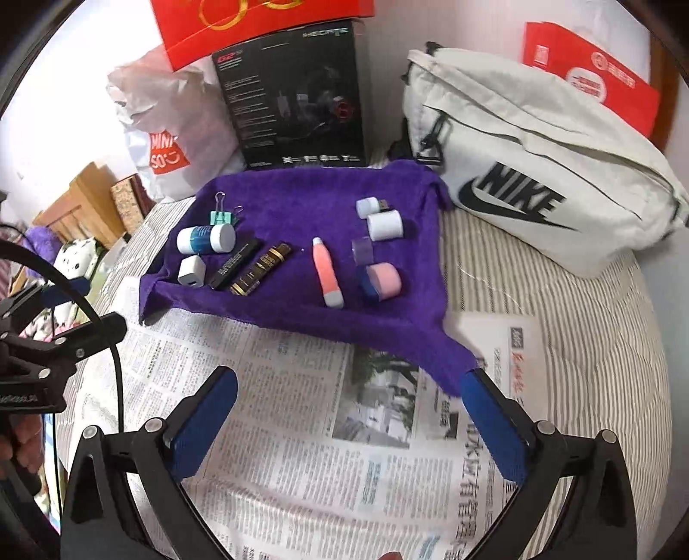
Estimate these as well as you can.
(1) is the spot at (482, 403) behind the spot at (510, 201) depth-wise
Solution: no
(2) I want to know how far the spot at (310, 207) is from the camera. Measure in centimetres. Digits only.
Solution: 32.6
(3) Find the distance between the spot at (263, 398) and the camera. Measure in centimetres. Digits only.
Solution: 20.5
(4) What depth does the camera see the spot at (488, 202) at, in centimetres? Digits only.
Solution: 25.5
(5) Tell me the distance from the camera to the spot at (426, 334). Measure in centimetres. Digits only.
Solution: 18.2
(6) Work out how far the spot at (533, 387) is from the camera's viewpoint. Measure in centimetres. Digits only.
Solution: 17.5
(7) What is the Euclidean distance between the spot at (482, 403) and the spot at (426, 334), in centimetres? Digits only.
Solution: 9.8
